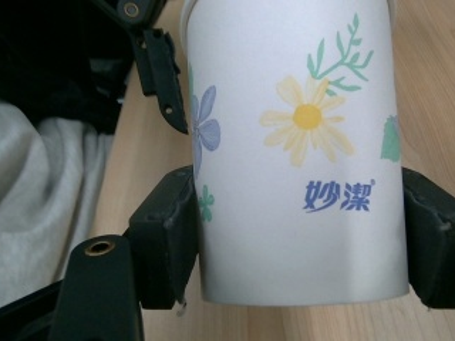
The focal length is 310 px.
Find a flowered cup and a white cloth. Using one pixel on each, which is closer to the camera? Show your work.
Flowered cup: pixel (296, 139), depth ≈ 7.3 cm
White cloth: pixel (34, 168), depth ≈ 24.6 cm
Comparison: 7.3 < 24.6
Answer: flowered cup
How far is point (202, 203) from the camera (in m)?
0.081
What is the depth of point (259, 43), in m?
0.073
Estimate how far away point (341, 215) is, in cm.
7.2
